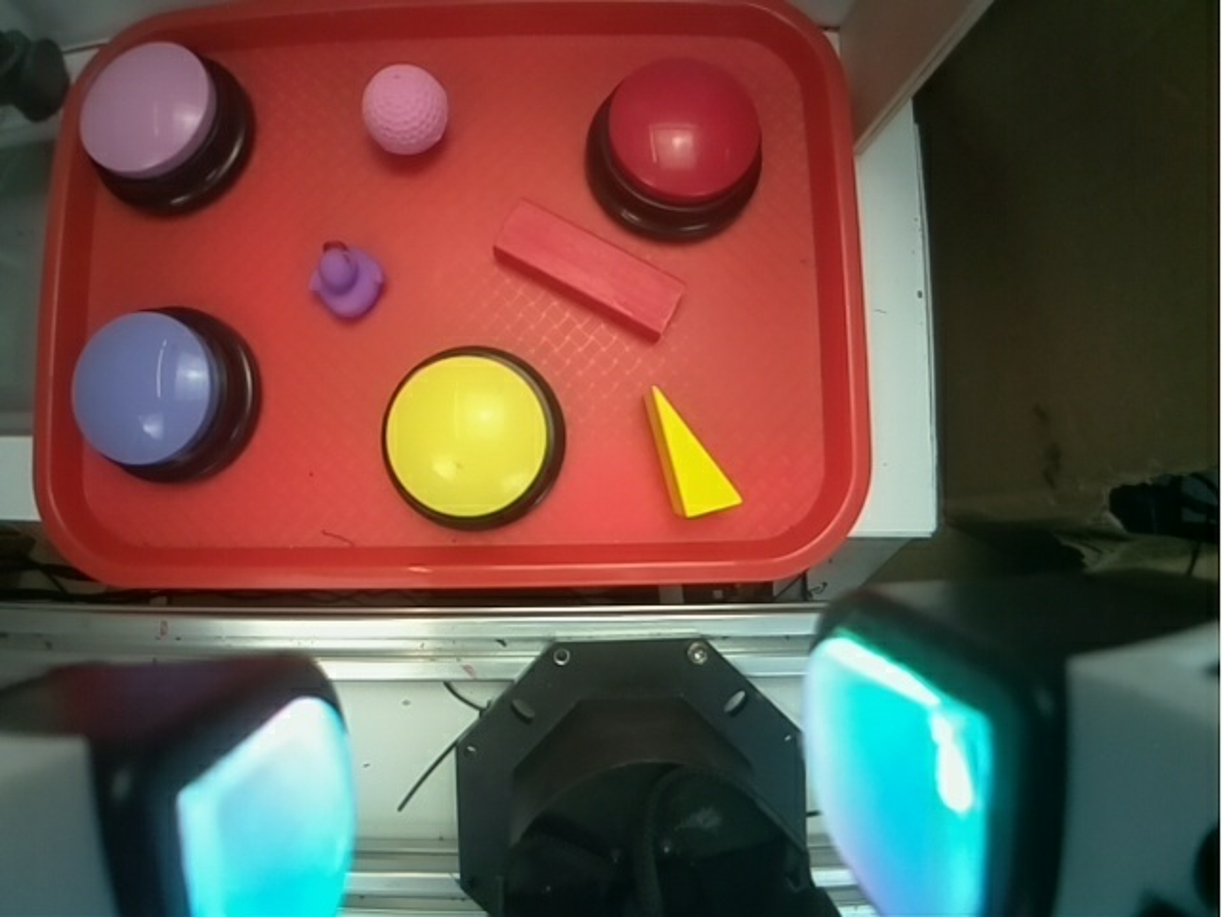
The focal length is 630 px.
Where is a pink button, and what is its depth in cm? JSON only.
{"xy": [159, 121], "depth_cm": 27.7}
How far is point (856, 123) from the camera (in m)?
0.310
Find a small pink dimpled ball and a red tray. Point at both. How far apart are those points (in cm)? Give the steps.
Small pink dimpled ball: at (403, 107), depth ≈ 27.8 cm
Red tray: at (802, 495), depth ≈ 30.8 cm
Offset in the image plane ≈ 25.9 cm
Depth offset = 30.8 − 27.8 = 3.0 cm
Total distance = √(offset in the image plane² + depth offset²) = √(25.9² + 3.0²) = 26.1 cm
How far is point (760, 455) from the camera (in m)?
0.308
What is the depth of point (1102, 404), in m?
0.272
